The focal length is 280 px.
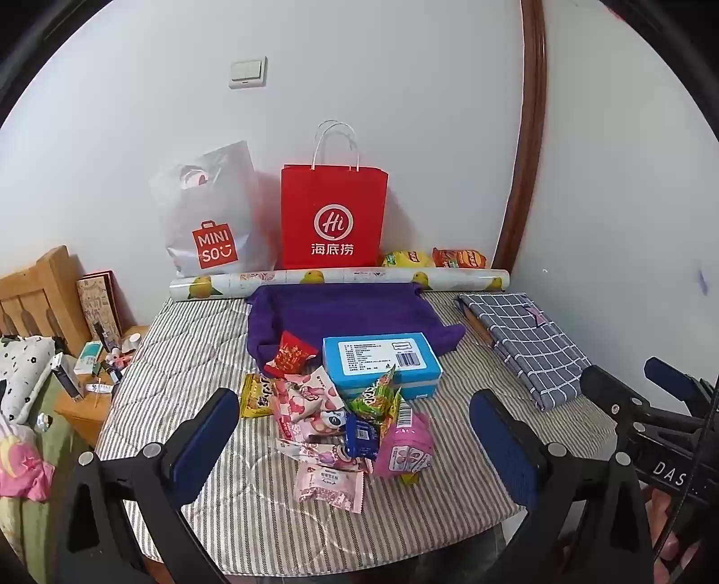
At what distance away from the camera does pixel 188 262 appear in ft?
1.724

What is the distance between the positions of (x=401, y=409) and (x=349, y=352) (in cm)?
11.5

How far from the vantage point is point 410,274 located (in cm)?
62.9

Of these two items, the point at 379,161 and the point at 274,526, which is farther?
the point at 379,161

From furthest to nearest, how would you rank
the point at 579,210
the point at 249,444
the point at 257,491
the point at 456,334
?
the point at 579,210 → the point at 456,334 → the point at 249,444 → the point at 257,491

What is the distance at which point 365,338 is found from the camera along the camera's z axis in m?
0.405

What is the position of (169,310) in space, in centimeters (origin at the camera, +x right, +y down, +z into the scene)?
(-40.8, -0.4, 51.1)

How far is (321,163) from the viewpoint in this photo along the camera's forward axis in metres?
0.596

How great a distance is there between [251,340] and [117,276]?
628mm

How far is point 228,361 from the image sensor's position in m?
0.416

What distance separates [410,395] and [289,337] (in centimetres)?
19.3

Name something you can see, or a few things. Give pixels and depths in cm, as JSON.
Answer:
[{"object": "striped cover", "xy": [188, 354], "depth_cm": 41.6}, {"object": "purple cloth", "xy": [341, 309], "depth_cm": 56.3}, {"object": "blue box", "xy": [382, 361], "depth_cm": 36.6}]

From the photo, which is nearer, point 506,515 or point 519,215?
point 506,515

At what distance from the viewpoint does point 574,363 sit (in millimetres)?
435

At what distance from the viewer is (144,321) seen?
2.372 feet

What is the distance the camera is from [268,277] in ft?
1.831

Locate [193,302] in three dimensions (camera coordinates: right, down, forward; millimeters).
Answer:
(-359, -21, 546)

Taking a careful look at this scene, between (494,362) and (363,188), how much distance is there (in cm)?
43.8
